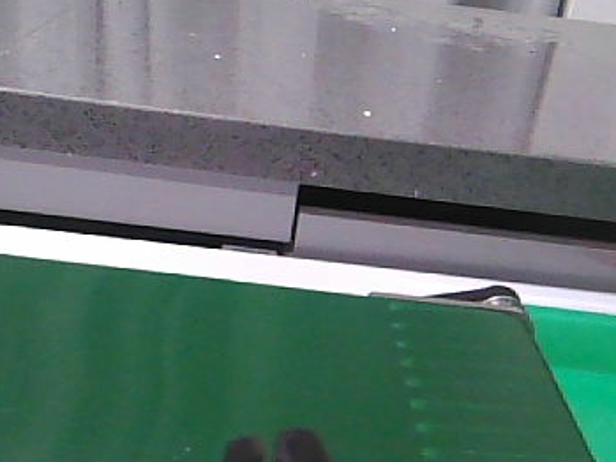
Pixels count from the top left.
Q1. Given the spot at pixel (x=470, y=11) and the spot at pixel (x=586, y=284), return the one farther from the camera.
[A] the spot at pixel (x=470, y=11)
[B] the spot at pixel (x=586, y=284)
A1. A

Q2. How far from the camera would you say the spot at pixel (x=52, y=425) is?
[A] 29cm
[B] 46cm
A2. A

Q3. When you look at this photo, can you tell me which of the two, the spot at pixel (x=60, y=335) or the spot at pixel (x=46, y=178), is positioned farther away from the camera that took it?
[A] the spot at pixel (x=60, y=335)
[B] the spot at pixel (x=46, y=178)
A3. B

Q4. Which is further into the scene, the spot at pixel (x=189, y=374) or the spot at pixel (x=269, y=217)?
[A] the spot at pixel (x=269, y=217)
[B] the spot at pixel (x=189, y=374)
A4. A

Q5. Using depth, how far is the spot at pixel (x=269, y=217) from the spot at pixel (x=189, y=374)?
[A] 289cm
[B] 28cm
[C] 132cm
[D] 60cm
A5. B

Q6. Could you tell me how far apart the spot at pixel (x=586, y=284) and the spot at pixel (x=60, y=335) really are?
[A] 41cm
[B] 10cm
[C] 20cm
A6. A

